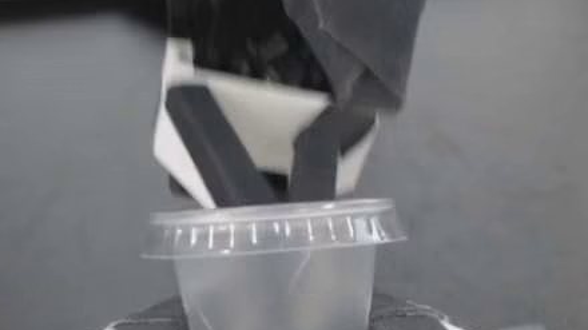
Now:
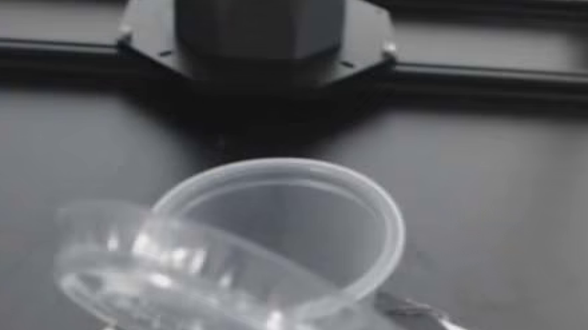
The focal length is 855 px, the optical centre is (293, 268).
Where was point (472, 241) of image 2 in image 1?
[505, 122]
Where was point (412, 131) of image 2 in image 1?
[429, 5]
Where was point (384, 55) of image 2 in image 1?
out of view
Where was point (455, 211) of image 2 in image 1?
[483, 91]
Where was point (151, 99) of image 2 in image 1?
[148, 12]
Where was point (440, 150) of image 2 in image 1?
[461, 22]
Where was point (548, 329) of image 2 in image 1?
out of view
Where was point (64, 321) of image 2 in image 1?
[88, 273]
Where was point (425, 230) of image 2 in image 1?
[453, 117]
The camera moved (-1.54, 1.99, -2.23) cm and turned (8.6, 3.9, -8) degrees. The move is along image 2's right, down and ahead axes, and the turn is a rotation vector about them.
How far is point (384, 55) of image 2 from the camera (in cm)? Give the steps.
Match in image 1: out of view, so can't triangulate
Depth: about 60.4 cm
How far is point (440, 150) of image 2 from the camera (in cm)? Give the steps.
Match in image 1: (461, 22)
Lens distortion: small
Corrected for the turn = (461, 22) rotated by (-8.6, -3.9, 8) degrees = (420, 178)
Shift in y = 178 - 150 = 28 px
Pixels from centre = 178 - 268 = -90 px
Depth = (focal length * move down - pixels from centre * move ahead) / shift = (855 * 1.99 - (-90) * (-2.23)) / 28 = (1701.45 - 200.7) / 28 = 1500.75 / 28 = 53.6 cm
